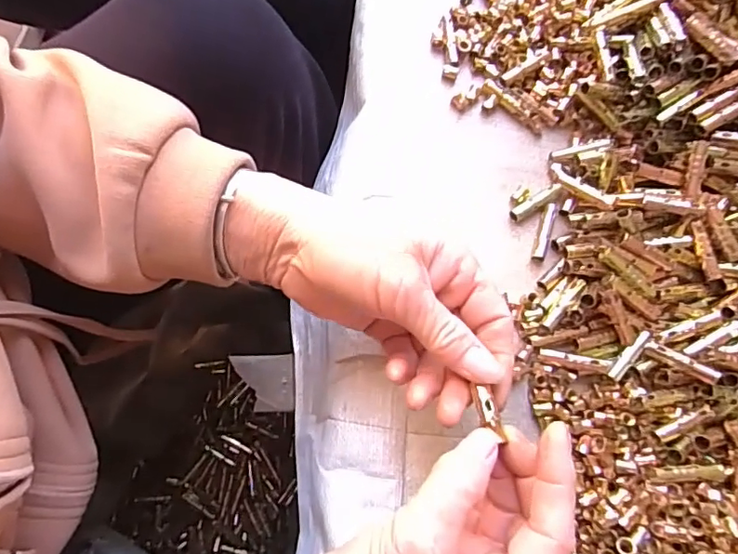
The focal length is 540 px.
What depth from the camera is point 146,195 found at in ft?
0.846

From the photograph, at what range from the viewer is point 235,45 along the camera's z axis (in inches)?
12.22

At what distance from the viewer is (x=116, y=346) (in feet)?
1.393

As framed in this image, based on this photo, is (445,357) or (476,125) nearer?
(445,357)

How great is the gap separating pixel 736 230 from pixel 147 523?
61.1 centimetres

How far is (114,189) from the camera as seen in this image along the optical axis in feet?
0.829

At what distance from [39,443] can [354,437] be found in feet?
0.607

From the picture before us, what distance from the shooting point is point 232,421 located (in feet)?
2.026

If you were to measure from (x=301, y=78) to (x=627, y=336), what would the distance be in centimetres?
25.8

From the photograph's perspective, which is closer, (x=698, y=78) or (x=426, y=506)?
(x=426, y=506)

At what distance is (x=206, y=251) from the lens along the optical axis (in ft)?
0.882

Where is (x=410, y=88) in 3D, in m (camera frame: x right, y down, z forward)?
(0.029, -0.131, 0.375)

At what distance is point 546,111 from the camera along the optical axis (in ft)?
1.225

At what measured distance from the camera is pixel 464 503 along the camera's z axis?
21.3 centimetres

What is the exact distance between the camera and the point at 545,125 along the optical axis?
0.375 meters

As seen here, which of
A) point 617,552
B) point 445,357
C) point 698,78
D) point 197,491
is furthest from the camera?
point 197,491

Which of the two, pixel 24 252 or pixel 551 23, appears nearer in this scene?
pixel 24 252

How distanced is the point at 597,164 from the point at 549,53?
8.9cm

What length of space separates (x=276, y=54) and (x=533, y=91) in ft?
0.579

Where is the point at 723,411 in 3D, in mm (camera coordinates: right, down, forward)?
(200, 76, 304)

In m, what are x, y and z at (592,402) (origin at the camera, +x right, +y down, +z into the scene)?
(0.133, 0.074, 0.320)

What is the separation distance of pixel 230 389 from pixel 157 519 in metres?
0.157

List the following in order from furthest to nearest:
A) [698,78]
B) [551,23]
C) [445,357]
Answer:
[551,23], [698,78], [445,357]
